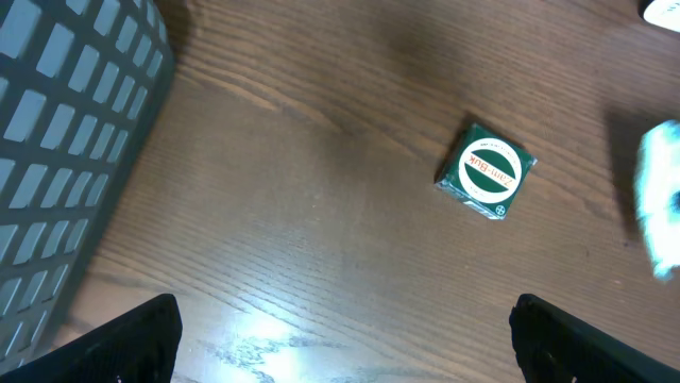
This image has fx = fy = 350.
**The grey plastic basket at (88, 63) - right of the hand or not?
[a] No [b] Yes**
a

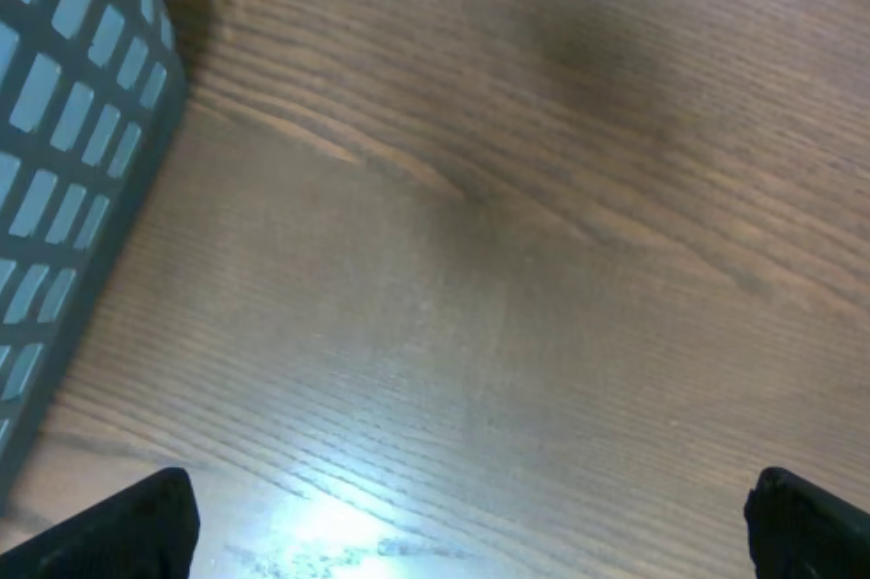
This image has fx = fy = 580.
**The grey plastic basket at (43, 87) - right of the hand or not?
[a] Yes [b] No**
b

